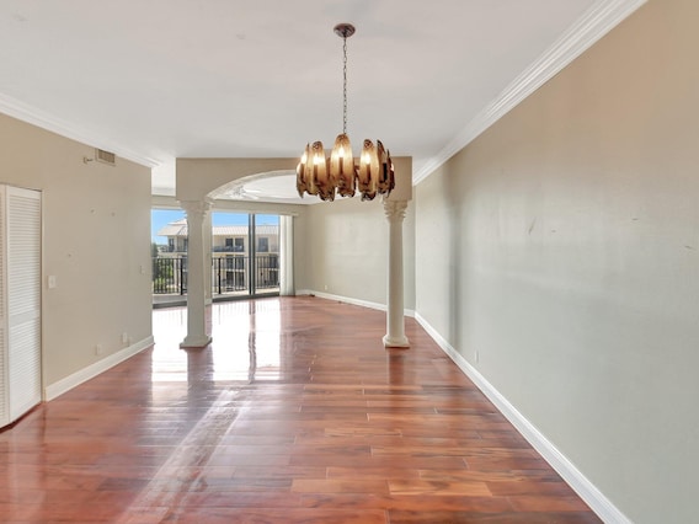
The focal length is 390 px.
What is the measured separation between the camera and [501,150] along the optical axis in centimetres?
340

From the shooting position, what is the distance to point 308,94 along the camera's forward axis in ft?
10.3

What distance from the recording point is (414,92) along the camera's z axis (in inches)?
123

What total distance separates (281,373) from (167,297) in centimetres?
644

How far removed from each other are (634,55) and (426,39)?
1.06 metres

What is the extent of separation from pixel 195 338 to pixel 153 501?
3.49 metres

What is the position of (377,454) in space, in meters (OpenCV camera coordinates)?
(0.19, 1.34, 2.74)

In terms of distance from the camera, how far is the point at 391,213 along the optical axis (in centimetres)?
562

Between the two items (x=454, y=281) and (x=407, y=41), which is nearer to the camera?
(x=407, y=41)

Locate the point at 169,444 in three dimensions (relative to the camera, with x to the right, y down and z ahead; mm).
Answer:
(-1318, 1335, 2860)

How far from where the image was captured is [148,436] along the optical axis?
2.99m

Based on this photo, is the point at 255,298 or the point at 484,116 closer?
the point at 484,116

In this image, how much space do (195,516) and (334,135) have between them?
357cm

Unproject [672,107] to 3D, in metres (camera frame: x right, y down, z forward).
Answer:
(1.34, -0.64, 1.65)

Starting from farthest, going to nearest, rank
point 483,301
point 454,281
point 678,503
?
point 454,281, point 483,301, point 678,503

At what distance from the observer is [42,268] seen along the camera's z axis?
363cm

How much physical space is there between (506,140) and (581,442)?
7.50ft

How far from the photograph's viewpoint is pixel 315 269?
1079 centimetres

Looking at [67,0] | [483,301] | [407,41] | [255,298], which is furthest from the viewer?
[255,298]

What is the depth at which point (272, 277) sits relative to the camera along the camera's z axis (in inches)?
445

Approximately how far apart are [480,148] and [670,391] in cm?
278

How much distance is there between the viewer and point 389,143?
4.60 m

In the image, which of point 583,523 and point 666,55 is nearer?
point 666,55
